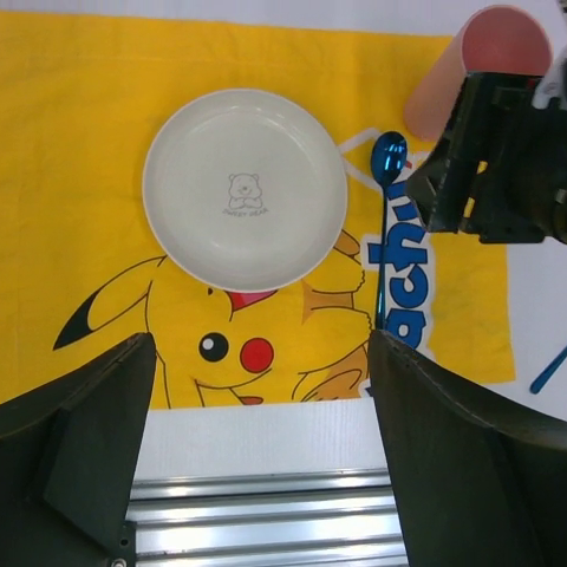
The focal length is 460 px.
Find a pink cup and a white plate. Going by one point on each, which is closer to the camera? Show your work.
Pink cup: at (500, 40), depth ≈ 41.1 cm
White plate: at (247, 191), depth ≈ 46.5 cm
Depths: 41.1 < 46.5
Closer to the camera: pink cup
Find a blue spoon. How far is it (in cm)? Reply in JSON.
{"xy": [389, 150], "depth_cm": 47.0}
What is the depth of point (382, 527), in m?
0.47
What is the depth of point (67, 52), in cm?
44.6
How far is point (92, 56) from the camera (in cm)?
44.9
